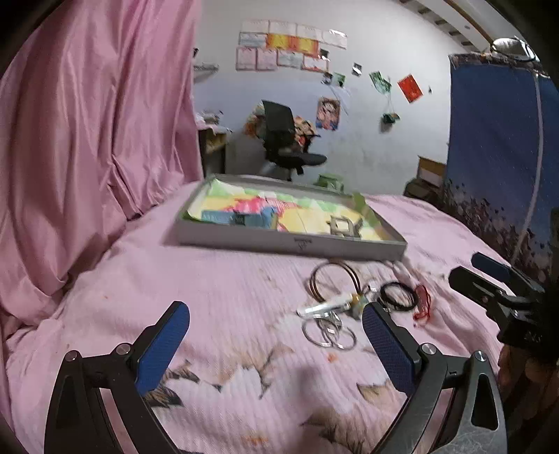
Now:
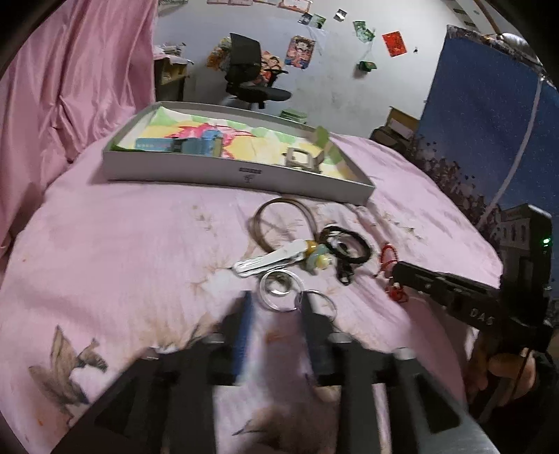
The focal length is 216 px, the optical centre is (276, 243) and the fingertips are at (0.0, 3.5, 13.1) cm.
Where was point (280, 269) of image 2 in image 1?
[332, 315]
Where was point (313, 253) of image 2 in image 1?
[357, 304]
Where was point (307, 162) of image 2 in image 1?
[348, 229]
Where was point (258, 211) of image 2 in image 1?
[312, 273]
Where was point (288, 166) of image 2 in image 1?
[333, 234]
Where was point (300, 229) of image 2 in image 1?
[346, 286]
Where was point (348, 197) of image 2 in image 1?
[385, 256]
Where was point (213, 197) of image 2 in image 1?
[274, 263]
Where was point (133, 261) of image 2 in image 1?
[218, 308]
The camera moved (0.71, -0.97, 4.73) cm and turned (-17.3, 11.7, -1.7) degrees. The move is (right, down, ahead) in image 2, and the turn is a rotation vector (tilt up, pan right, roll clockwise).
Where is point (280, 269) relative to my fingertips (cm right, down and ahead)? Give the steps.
Match in image 1: (332, 315)
Lens distortion: too large to triangulate
Depth by eye ≈ 14.5 cm
Right of the camera = (x − centre x) × depth ÷ focal length = (280 − 276) × 14.5 ÷ 216 = 0.3 cm
Down from the camera = (y − centre y) × depth ÷ focal length = (269 − 243) × 14.5 ÷ 216 = 1.7 cm
From the fingertips = (right, down, depth) − fingertips = (0.3, 1.7, 14.5) − (0.0, 3.5, 13.1) = (0.3, -1.8, 1.4) cm
Between the fingers? no
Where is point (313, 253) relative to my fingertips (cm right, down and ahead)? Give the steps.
Match in image 1: (357, 304)
Lens distortion: too large to triangulate
Depth by eye ≈ 16.8 cm
Right of the camera = (x − centre x) × depth ÷ focal length = (313 − 276) × 16.8 ÷ 216 = 2.9 cm
Down from the camera = (y − centre y) × depth ÷ focal length = (253 − 243) × 16.8 ÷ 216 = 0.8 cm
From the fingertips = (right, down, depth) − fingertips = (2.9, 0.8, 16.8) − (0.0, 3.5, 13.1) = (2.9, -2.7, 3.7) cm
Between the fingers? no
